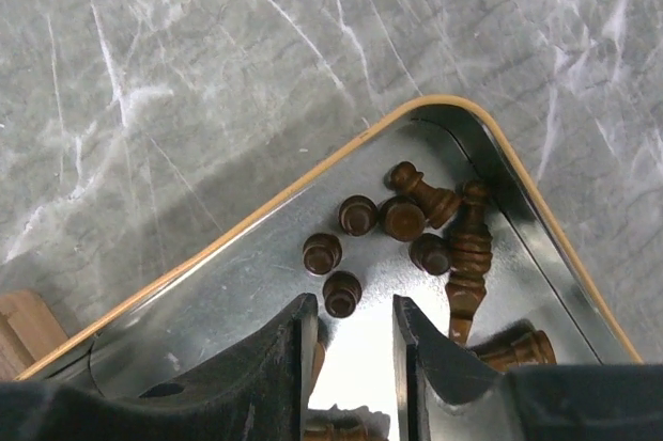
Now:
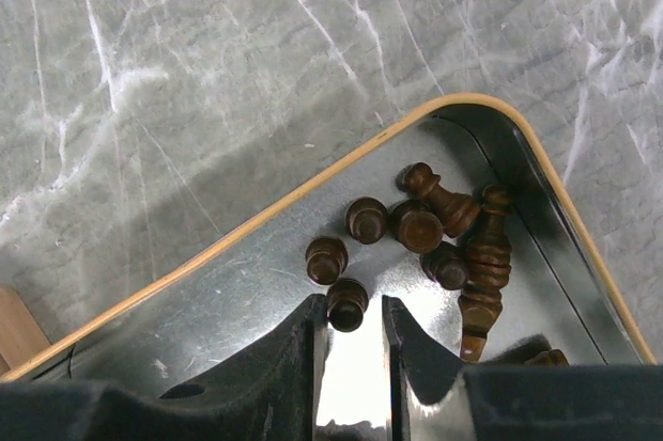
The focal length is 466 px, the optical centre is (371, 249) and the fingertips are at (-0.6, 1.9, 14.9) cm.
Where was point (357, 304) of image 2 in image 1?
[350, 293]
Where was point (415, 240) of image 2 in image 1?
[400, 230]
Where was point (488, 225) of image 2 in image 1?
[469, 216]
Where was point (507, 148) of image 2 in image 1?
[481, 145]
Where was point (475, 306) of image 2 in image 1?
[461, 291]
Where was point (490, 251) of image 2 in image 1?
[472, 239]
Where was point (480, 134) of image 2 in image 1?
[458, 133]
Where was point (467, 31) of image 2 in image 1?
[443, 41]
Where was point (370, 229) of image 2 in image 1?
[359, 222]
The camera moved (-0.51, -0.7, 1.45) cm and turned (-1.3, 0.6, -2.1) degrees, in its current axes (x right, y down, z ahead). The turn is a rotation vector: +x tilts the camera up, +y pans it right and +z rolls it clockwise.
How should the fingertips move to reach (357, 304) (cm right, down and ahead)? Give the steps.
In image 1: (350, 293)
Lens distortion: small
Corrected for the turn = (350, 293) rotated by (1.3, -0.6, 2.1) degrees = (344, 281)
Disparity in y = 281 - 304 = -23 px
Pixels from centre = 281 - 249 = 32 px
Depth = (focal length · move down - pixels from centre · move ahead) / disparity = (466 · (-0.7) - 32 · 1.45) / (-23) = (-326.2 - 46.4) / (-23) = -372.6 / (-23) = 16.2 cm
Right of the camera = (x - centre x) · depth / focal length = (357 - 371) · 16.2 / 466 = -0.5 cm
Down from the camera = (y - centre y) · depth / focal length = (304 - 249) · 16.2 / 466 = 1.9 cm
From the fingertips = (right, down, depth) - fingertips = (-0.5, 1.9, 16.2) - (-0.6, 1.9, 14.9) = (0.1, 0.0, 1.3) cm
Would closing now pinch that exact spot? maybe
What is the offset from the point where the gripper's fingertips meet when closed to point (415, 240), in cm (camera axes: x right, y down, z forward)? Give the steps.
In image 1: (400, 230)
Lens distortion: small
Corrected for the turn = (400, 230) rotated by (1.3, -0.6, 2.1) degrees = (396, 220)
Disparity in y = 220 - 240 = -20 px
Pixels from centre = 220 - 249 = -29 px
Depth = (focal length · move down - pixels from centre · move ahead) / disparity = (466 · (-0.7) - (-29) · 1.45) / (-20) = (-326.2 - (-42.05)) / (-20) = -284.15 / (-20) = 14.2 cm
Right of the camera = (x - centre x) · depth / focal length = (415 - 371) · 14.2 / 466 = 1.3 cm
Down from the camera = (y - centre y) · depth / focal length = (240 - 249) · 14.2 / 466 = -0.3 cm
From the fingertips = (right, down, depth) - fingertips = (1.3, -0.3, 14.2) - (-0.6, 1.9, 14.9) = (1.9, -2.2, -0.7) cm
Would closing now pinch that exact spot? no
